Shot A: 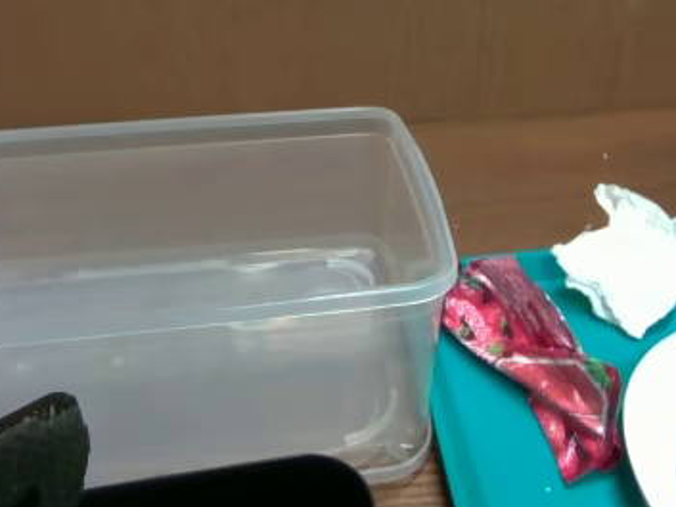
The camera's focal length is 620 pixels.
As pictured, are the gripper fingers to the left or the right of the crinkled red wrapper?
Left.
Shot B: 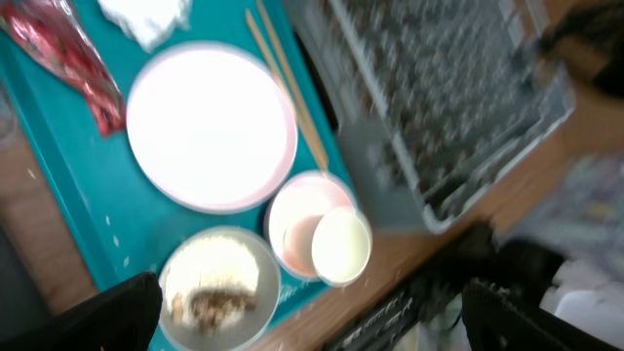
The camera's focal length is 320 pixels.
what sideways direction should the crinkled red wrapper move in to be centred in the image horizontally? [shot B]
Right.
